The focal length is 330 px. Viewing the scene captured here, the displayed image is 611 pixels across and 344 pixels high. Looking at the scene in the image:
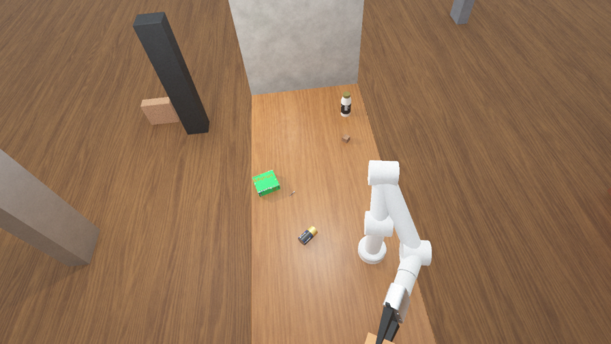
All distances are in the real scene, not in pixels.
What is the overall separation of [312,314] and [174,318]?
43.77 inches

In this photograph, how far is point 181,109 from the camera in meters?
2.325

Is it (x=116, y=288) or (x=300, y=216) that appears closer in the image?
(x=300, y=216)

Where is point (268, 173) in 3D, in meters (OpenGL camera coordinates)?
(-0.140, -0.006, -1.236)

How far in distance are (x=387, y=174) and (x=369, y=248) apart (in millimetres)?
275

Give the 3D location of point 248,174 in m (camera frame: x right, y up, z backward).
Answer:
(-0.394, -0.017, -2.270)

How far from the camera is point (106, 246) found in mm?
2005

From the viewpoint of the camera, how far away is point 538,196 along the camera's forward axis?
2.033 meters

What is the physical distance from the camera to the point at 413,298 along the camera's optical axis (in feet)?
3.162

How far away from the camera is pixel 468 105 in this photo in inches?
100.00

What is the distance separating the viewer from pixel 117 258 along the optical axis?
1.955 meters

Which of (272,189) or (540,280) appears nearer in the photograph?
(272,189)

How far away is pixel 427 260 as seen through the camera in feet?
2.815

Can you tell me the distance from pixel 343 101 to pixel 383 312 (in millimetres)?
868

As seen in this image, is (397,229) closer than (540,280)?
Yes

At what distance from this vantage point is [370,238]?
0.939 meters

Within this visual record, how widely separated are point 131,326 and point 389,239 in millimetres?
1473
